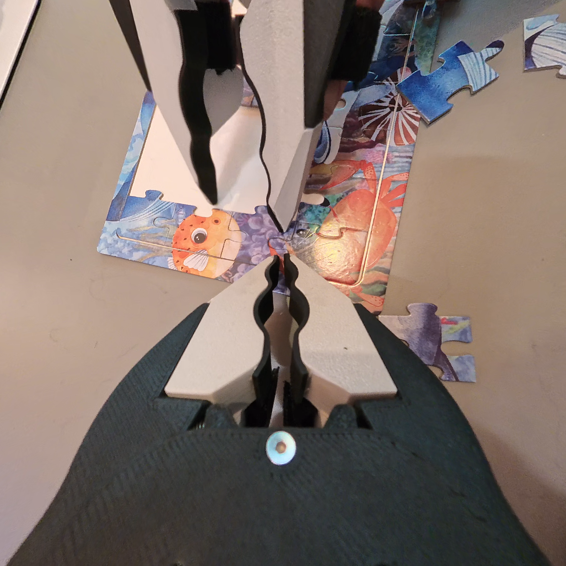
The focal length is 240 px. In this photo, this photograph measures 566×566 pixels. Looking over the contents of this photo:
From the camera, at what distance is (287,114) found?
96 millimetres

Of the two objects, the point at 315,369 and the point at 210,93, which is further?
the point at 210,93

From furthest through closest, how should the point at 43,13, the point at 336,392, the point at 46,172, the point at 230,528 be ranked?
1. the point at 43,13
2. the point at 46,172
3. the point at 336,392
4. the point at 230,528

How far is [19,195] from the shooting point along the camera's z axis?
219 millimetres

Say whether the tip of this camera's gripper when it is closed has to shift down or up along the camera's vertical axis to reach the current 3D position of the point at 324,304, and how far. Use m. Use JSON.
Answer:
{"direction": "down", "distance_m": 0.024}

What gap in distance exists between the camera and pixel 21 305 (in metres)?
0.200

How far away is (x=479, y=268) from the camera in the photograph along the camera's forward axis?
0.432 ft

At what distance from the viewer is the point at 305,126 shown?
0.096m

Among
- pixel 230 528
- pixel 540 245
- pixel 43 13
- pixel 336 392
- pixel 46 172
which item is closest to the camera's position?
pixel 230 528

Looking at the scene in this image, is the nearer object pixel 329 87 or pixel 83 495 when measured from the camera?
pixel 83 495

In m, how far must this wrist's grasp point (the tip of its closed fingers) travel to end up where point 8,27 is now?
0.401

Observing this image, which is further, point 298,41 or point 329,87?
point 329,87

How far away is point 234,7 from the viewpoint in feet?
0.635

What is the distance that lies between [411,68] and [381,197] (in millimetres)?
89

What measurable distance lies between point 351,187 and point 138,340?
0.597 feet

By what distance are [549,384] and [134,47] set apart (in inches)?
10.01

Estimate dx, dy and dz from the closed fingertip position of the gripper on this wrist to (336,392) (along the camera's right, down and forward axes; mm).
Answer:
(14, 45, -88)

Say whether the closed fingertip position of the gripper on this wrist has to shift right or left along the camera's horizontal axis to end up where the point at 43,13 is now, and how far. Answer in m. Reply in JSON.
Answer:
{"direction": "left", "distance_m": 0.251}

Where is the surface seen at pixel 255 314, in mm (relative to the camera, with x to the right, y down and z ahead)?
(-10, 12, 90)

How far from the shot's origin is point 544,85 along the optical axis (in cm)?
13.7

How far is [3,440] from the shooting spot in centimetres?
18.5

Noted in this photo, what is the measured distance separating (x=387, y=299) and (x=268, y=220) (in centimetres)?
9.1

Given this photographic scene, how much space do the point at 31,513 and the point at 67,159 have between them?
279 mm

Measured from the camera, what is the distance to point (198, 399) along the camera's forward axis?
6.3cm

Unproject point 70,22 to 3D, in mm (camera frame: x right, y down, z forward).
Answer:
(-212, -260, 237)

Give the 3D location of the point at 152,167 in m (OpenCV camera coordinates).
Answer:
(-0.105, -0.093, 0.191)

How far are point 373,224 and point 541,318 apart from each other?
98mm
